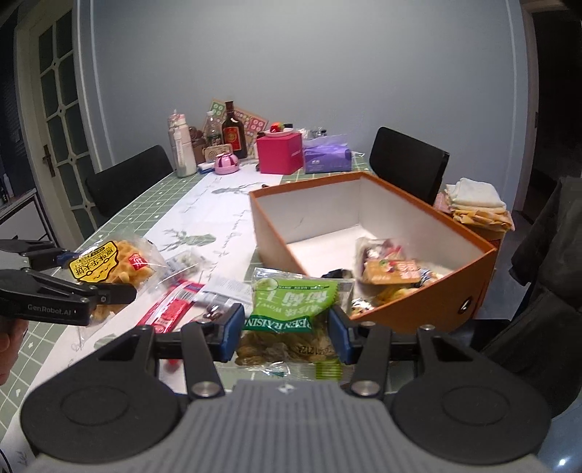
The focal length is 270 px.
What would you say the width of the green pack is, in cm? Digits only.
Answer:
3.8
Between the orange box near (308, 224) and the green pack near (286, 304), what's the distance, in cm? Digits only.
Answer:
36.6
